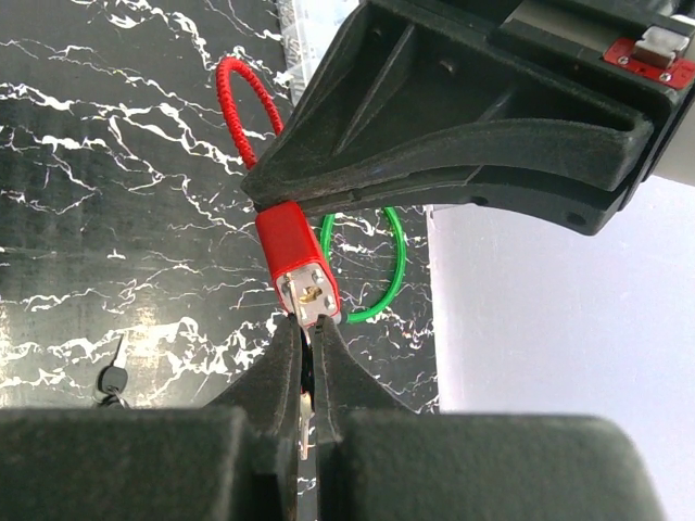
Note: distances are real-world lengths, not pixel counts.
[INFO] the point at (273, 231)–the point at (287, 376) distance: 7.2 cm
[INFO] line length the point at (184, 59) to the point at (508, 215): 55.4 cm
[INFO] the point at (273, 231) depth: 15.7 cm
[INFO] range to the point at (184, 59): 48.4 cm
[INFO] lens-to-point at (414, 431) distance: 3.3 cm
